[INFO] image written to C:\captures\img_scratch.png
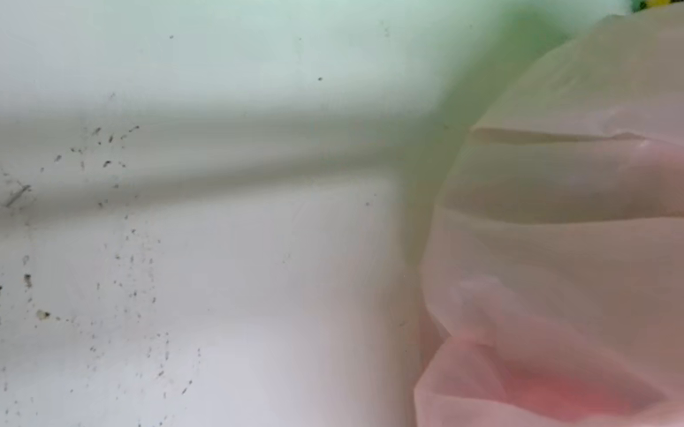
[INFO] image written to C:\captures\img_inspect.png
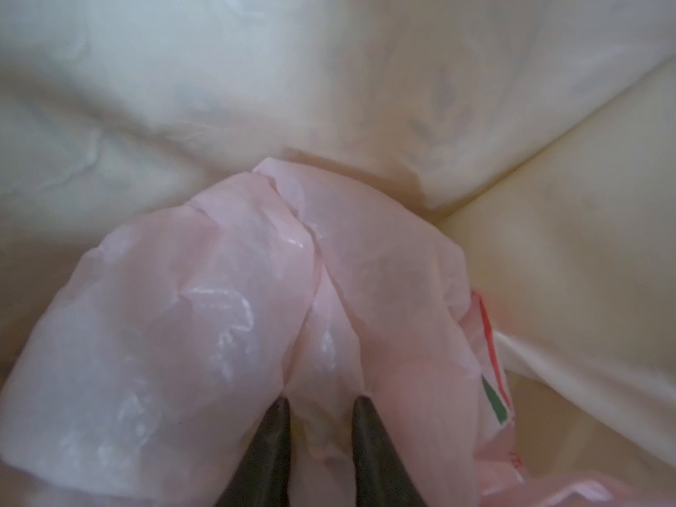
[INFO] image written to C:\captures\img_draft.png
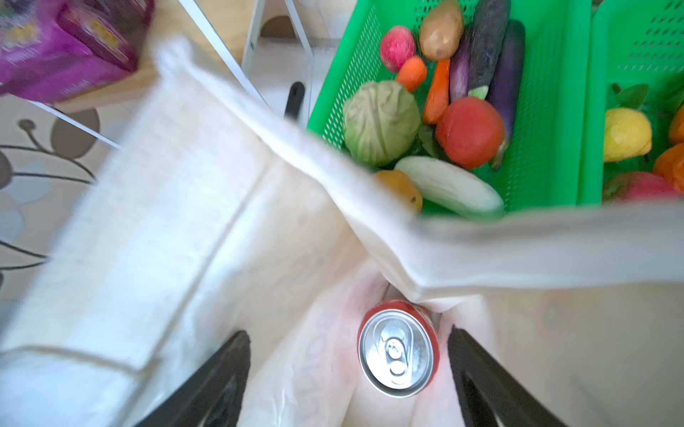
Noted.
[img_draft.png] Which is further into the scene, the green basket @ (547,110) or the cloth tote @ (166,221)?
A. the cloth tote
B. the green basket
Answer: B
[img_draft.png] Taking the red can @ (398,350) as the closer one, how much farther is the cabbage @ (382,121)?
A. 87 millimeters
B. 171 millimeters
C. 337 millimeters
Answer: A
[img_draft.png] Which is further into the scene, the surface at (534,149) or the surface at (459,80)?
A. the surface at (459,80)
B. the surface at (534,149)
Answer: A
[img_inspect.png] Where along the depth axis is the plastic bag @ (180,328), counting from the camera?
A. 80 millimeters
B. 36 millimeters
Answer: A
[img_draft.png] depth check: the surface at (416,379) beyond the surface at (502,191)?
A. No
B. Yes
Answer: A
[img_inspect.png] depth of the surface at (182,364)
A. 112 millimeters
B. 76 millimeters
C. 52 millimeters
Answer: B
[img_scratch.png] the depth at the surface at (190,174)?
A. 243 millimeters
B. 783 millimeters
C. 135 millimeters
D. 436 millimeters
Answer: A
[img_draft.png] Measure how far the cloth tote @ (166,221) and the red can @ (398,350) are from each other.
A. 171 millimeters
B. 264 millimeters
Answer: A
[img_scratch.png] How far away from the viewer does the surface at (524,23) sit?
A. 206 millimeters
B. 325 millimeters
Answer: B
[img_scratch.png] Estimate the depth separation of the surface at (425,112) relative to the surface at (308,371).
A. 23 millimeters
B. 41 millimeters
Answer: B
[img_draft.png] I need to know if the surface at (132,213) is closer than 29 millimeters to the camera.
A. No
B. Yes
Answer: A
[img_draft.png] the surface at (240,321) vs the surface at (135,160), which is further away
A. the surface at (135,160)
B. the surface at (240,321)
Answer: B
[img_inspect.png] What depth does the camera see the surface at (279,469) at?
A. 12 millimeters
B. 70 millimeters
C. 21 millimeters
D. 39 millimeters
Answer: B
